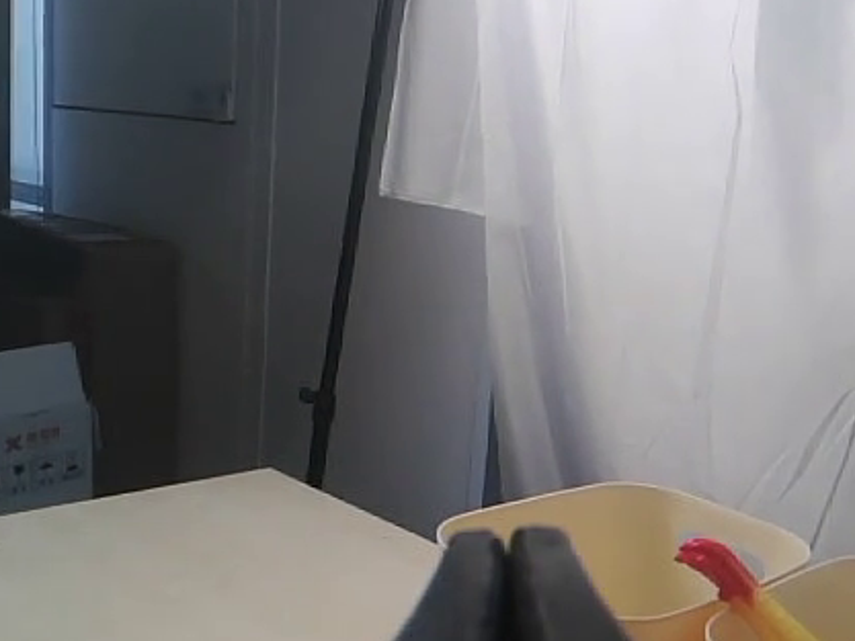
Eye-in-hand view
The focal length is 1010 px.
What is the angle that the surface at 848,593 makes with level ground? 74 degrees
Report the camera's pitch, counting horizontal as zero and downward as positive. 9 degrees
